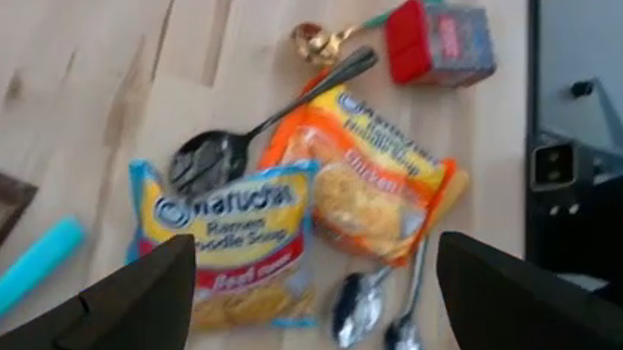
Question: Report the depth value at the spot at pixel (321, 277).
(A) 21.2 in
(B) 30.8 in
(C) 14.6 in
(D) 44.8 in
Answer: C

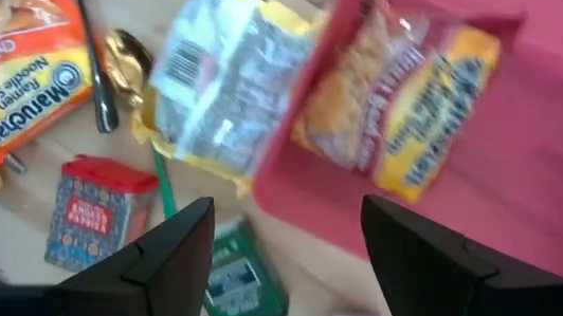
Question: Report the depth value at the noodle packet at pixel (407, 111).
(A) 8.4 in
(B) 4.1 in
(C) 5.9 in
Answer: A

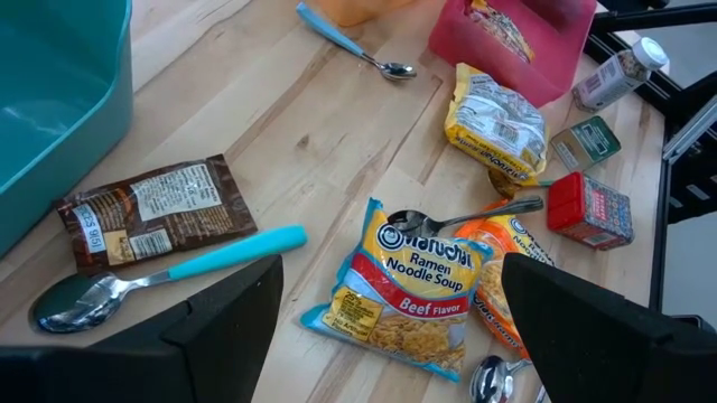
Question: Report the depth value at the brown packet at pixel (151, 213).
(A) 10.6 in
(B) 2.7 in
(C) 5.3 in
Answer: A

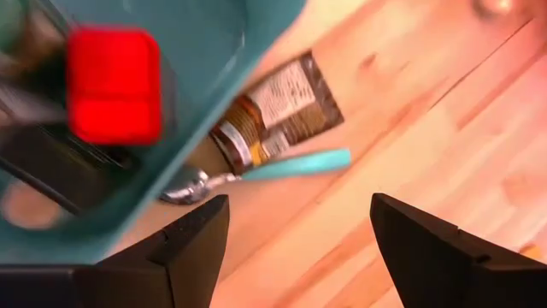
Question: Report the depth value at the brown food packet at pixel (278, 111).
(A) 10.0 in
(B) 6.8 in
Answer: A

